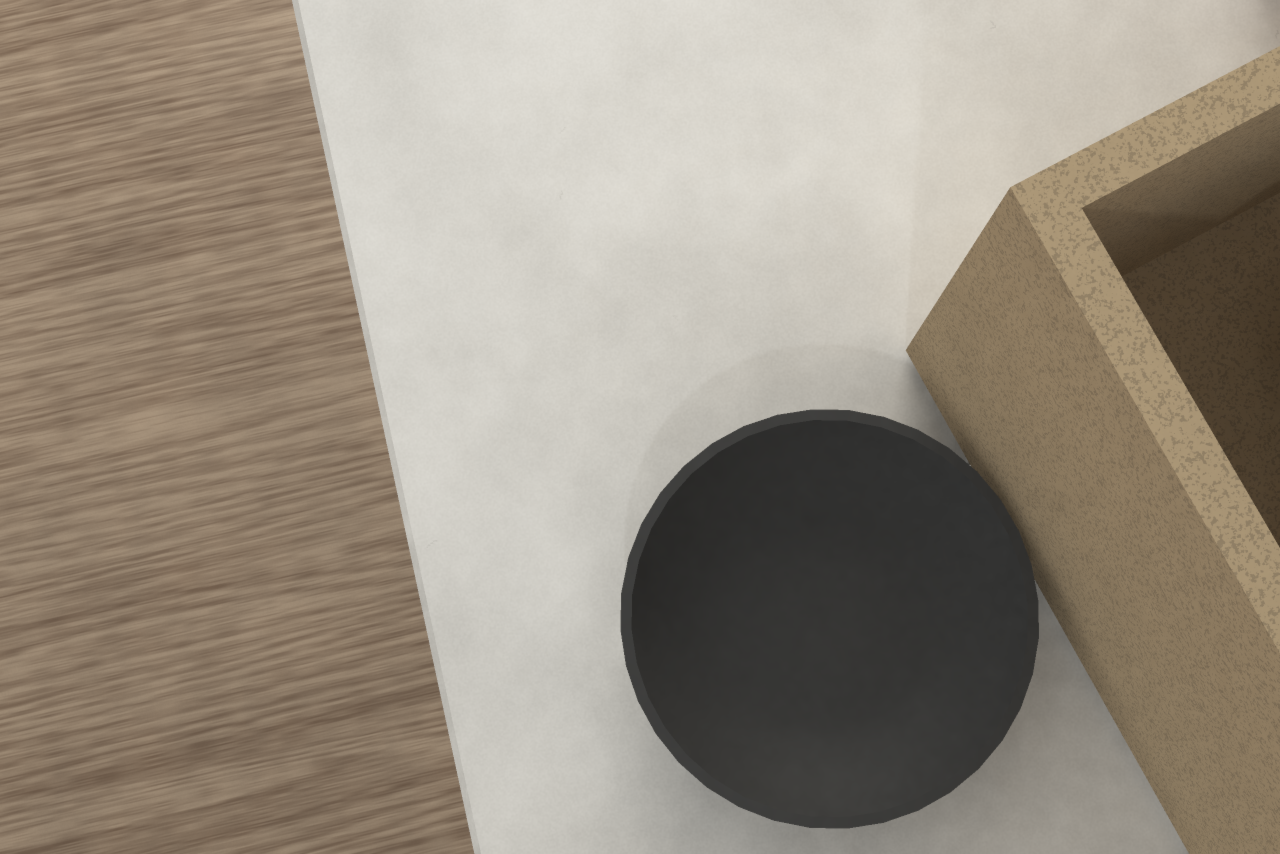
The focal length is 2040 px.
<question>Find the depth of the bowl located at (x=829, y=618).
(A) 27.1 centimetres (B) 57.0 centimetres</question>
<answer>(B) 57.0 centimetres</answer>
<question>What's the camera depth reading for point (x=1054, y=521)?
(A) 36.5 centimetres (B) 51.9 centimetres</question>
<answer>(B) 51.9 centimetres</answer>
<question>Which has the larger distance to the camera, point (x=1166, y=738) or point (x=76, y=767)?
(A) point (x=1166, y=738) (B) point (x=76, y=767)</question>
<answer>(B) point (x=76, y=767)</answer>
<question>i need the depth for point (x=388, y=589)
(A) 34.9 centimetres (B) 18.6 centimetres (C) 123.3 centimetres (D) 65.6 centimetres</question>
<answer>(C) 123.3 centimetres</answer>
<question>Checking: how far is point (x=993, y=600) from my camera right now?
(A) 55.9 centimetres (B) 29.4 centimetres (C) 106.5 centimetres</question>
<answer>(A) 55.9 centimetres</answer>
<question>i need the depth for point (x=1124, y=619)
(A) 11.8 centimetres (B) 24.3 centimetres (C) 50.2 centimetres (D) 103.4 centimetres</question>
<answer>(C) 50.2 centimetres</answer>
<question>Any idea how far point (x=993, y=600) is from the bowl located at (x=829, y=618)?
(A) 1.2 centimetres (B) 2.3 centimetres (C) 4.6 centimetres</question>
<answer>(C) 4.6 centimetres</answer>
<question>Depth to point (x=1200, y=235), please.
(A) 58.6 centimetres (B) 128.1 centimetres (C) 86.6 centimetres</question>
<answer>(A) 58.6 centimetres</answer>
